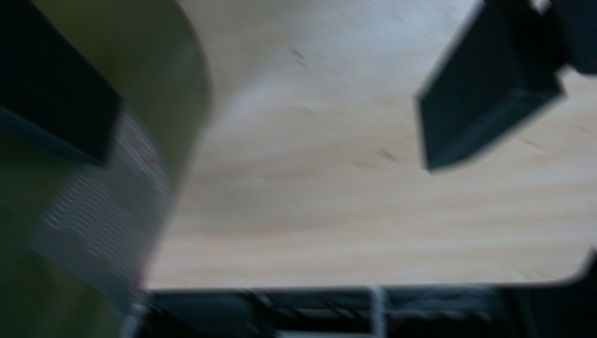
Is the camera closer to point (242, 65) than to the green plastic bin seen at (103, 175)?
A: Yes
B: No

B

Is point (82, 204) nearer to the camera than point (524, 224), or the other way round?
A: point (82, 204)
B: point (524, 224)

A

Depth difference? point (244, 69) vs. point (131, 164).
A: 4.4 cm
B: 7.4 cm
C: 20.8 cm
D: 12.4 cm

B

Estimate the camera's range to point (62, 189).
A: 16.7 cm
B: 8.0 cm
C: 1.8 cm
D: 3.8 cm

B

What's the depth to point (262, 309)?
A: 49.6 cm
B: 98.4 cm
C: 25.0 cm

B

